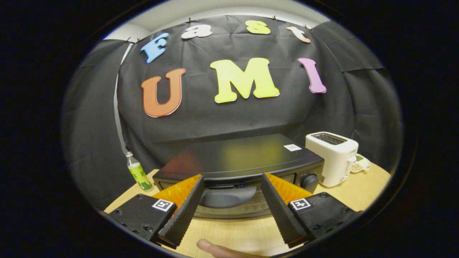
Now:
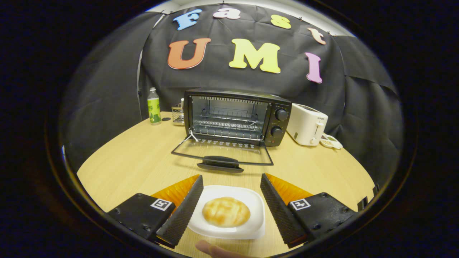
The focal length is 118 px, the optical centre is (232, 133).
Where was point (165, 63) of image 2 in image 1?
[142, 111]
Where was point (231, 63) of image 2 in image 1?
[217, 98]
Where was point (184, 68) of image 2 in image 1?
[163, 115]
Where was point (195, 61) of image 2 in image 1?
[174, 103]
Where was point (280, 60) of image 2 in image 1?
[274, 77]
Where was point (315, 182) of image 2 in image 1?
out of view
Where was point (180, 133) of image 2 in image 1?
hidden
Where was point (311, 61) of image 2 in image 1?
[307, 68]
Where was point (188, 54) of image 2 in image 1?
[164, 95]
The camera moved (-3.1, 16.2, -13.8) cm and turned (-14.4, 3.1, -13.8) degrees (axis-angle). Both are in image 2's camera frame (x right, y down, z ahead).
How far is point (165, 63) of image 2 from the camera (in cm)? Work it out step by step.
Same point in image 1: (142, 111)
Lens distortion: too large to triangulate
Depth by eye ≈ 59.7 cm
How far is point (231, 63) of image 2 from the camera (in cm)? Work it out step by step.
Same point in image 1: (217, 98)
Lens distortion: too large to triangulate
Depth by eye ≈ 63.4 cm
